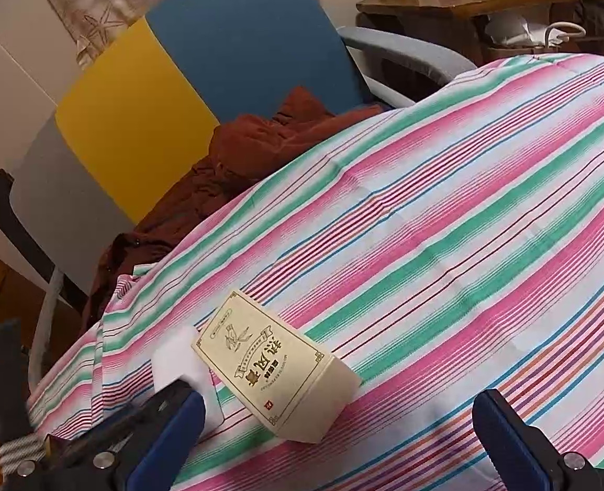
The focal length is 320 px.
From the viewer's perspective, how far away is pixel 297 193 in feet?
1.042

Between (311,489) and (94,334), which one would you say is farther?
(94,334)

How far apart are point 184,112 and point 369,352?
2.511 feet

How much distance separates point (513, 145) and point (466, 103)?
8.5 cm

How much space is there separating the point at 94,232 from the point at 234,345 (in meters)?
0.916

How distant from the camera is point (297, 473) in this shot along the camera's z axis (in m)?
0.164

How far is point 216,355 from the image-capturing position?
0.189m

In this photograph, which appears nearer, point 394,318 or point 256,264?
point 394,318

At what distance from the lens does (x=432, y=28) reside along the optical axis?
0.716 meters

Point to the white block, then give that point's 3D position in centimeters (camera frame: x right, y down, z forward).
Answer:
(180,354), at (-10.6, 8.9, 25.2)

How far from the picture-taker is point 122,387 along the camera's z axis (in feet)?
0.959

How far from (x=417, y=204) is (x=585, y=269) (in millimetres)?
137

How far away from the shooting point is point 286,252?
0.281 meters

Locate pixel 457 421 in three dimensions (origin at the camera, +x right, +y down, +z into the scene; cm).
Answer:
(8.3, 9.3, 14.0)

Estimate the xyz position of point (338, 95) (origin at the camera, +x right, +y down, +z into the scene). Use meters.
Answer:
(0.085, -0.394, 0.774)

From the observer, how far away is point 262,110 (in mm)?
767

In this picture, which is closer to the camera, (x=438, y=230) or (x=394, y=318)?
(x=394, y=318)

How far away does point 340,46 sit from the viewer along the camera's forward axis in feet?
2.334
